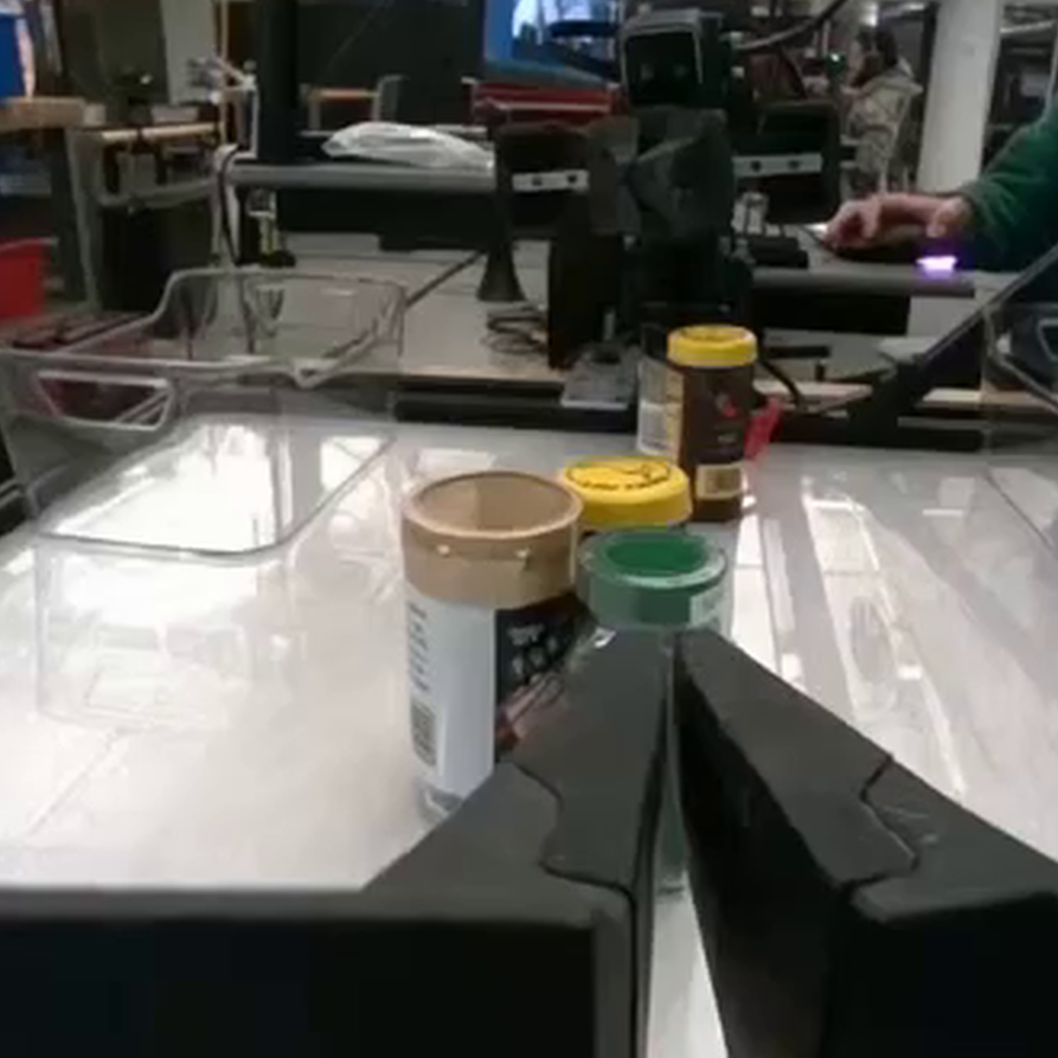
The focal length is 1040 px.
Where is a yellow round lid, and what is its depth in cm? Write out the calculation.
Pixel: (633, 492)
Opposite edges: (579, 496), (688, 489)
Apparent size = √((688 - 579)² + (496 - 489)²) = 109 px
True size ≈ 3.5 cm
Depth = focal length · true size / apparent size = 1040 · 3.5 / 109 = 33.4 cm
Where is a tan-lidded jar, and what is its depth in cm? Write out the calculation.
Pixel: (488, 524)
Opposite edges: (408, 642), (572, 642)
Apparent size = 572 - 408 = 164 px
True size ≈ 5.0 cm
Depth = focal length · true size / apparent size = 1040 · 5.0 / 164 = 31.7 cm
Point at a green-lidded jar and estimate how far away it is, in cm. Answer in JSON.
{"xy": [652, 572], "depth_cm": 25.7}
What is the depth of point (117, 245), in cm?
379.2
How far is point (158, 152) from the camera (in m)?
4.203
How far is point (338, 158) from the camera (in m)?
1.243
